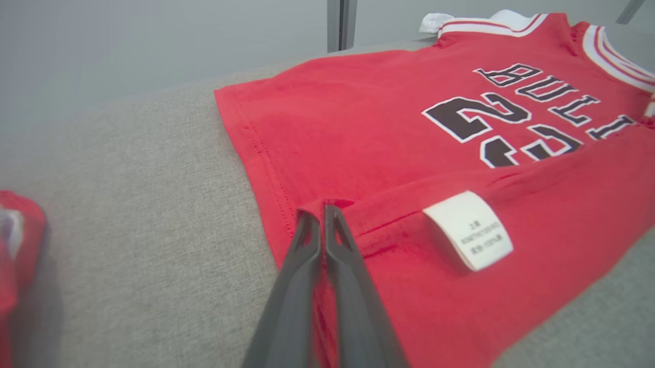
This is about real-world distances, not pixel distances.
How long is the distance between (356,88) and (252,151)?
99mm

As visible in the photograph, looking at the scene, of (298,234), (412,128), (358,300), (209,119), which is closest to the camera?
(358,300)

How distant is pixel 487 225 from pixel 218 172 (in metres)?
0.146

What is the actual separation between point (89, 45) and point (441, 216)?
592 millimetres

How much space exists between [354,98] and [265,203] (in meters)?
0.108

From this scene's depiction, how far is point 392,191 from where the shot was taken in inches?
4.65

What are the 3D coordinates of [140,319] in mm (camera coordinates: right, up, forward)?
(-79, -61, 105)

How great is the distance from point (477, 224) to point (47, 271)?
0.663 ft

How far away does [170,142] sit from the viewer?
183 mm

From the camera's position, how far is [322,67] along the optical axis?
0.215 m

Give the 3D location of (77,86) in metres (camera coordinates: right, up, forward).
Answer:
(-0.457, 0.169, 0.443)

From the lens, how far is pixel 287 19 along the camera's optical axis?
0.493 metres

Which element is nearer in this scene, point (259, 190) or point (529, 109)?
point (259, 190)

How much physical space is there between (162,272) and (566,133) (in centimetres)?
25.9

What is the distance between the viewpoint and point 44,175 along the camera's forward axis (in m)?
0.167

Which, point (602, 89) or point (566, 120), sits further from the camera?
point (602, 89)

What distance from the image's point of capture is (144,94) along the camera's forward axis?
25.0 cm

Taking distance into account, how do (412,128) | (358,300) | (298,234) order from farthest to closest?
(412,128) > (298,234) > (358,300)

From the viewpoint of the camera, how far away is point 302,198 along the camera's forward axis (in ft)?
0.436

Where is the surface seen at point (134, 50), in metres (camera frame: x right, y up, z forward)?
(-0.340, 0.228, 0.438)

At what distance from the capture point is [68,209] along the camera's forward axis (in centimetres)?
14.4

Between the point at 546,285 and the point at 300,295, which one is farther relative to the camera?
the point at 546,285

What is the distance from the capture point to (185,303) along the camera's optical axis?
109mm
